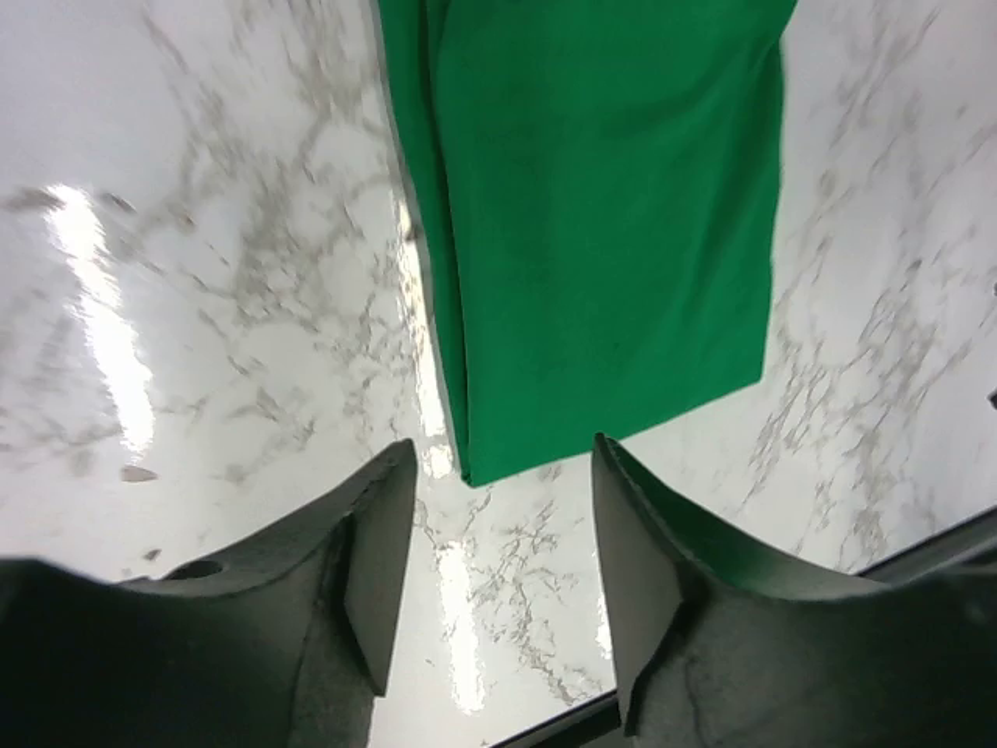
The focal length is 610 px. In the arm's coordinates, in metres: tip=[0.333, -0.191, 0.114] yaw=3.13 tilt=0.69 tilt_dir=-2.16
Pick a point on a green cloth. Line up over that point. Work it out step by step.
Green cloth: pixel (589, 141)
Spot straight below the gripper: (398, 355)
Offset right in the picture ≈ 0.068 m
Offset up in the picture ≈ 0.076 m
Picture right, in the arm's axes = (cos(yaw), sin(yaw)) = (cos(3.13), sin(3.13)) = (-1.000, 0.012)
Picture up, in the arm's axes = (-sin(yaw), cos(yaw)) = (-0.012, -1.000)
Move = offset right × picture right + offset up × picture up = 0.068 × (-1.000, 0.012) + 0.076 × (-0.012, -1.000) = (-0.069, -0.075) m
Target = tip + move = (0.333, -0.191) + (-0.069, -0.075) = (0.264, -0.266) m
Distance to move = √((-0.069)² + (-0.075)²) = 0.102 m
Lined up to begin with (within 0.02 m)? 0.102 ≥ 0.02, so no
